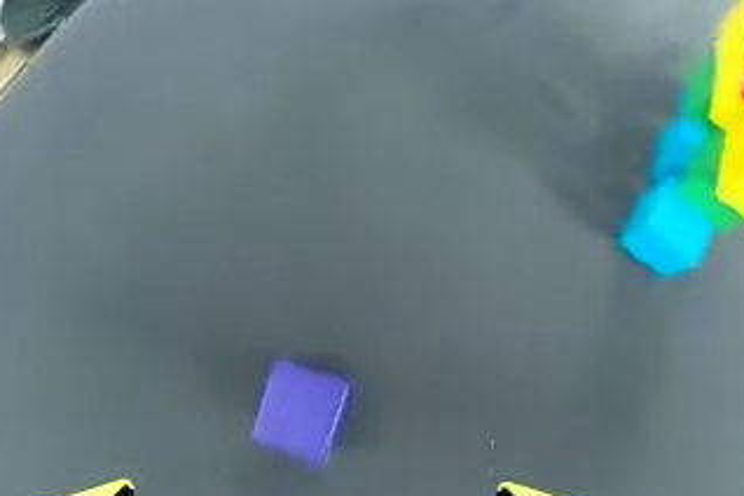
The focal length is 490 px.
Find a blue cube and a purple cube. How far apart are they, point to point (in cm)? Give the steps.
Blue cube: pixel (667, 235), depth ≈ 16.2 cm
Purple cube: pixel (302, 403), depth ≈ 18.0 cm
Gap in the image plane ≈ 16.3 cm
Depth gap = 18.0 − 16.2 = 1.8 cm
Total distance = √(gap in the image plane² + depth gap²) = √(16.3² + 1.8²) = 16.4 cm
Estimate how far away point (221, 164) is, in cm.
22.5
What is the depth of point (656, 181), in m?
0.183
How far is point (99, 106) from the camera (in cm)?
24.0
